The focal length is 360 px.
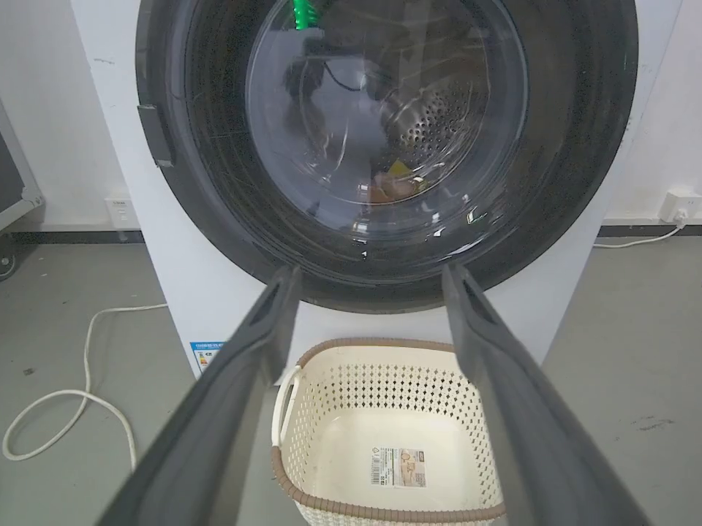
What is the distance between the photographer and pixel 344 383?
0.596 metres

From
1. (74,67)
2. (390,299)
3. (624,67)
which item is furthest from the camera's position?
(74,67)

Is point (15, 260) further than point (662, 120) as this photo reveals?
Yes

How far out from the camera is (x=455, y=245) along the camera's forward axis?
1.480 ft

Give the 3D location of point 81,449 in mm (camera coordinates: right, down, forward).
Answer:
(-435, 302, 593)

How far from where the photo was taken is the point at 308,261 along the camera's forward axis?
1.502 feet

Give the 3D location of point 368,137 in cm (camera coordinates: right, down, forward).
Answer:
(2.2, -15.6, 44.0)

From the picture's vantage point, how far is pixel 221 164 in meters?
0.404

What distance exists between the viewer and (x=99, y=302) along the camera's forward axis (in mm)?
906

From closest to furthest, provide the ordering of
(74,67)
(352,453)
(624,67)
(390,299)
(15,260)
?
(624,67) → (390,299) → (352,453) → (74,67) → (15,260)

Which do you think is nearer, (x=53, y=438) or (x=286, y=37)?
(x=286, y=37)

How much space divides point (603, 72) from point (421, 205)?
0.802 feet

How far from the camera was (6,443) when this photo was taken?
0.601 m

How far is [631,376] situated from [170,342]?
94.5 cm

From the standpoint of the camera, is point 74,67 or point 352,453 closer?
point 352,453

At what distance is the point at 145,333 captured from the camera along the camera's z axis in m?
0.806

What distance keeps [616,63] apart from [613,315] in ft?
2.274

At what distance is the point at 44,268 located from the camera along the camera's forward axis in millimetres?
1034

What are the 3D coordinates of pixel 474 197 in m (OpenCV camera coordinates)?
(0.161, -0.085, 0.452)

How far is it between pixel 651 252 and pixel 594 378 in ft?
2.016

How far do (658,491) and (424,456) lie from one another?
0.357 meters

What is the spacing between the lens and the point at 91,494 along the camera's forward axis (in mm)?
533

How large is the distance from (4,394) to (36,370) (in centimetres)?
6.2
